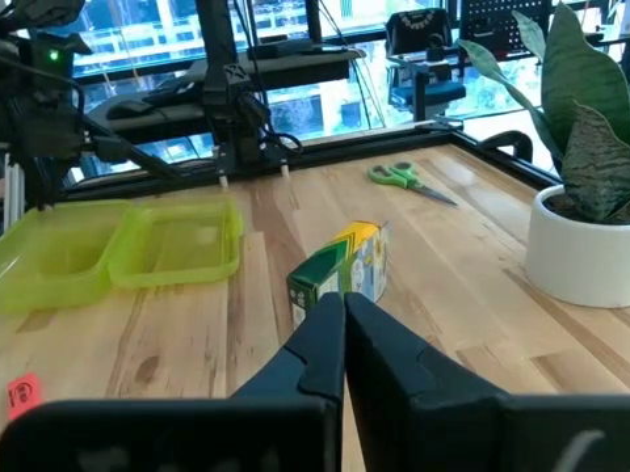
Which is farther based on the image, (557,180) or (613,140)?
(557,180)

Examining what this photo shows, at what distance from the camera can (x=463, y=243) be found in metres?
0.464

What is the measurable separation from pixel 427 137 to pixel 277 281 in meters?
0.479

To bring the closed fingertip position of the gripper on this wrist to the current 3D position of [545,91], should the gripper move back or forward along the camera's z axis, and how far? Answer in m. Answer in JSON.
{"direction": "forward", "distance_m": 0.179}

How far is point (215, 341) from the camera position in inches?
14.38

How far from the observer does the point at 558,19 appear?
0.819 ft

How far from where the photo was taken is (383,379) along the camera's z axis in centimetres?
6.8

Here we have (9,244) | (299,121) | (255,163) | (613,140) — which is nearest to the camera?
(613,140)

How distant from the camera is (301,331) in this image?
0.265 ft

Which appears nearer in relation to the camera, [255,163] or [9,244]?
[9,244]

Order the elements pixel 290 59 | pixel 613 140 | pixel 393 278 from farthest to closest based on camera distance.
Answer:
pixel 290 59, pixel 393 278, pixel 613 140

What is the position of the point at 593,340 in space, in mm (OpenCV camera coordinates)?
(210, 79, 319)

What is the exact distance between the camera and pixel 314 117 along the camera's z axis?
346.4 cm

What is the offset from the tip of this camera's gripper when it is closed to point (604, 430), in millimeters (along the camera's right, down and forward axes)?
(15, -3, -74)

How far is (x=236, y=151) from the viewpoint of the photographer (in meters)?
0.741

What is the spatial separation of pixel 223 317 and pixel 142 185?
17.34 inches

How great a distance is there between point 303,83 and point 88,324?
0.848 m

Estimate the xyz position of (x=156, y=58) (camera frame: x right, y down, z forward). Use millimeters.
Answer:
(-1316, -1479, 3471)

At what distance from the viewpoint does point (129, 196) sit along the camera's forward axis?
734mm

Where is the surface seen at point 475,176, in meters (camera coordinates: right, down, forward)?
(0.238, -0.088, 0.629)

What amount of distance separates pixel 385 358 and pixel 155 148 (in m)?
1.128

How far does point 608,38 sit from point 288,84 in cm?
241.7

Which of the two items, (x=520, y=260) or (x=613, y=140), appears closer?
(x=613, y=140)

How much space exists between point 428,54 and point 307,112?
3.692ft

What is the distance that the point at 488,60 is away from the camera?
338 mm

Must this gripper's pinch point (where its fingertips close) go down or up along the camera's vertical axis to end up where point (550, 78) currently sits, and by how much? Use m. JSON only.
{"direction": "up", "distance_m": 0.122}

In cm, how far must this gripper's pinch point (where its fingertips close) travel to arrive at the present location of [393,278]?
31.8
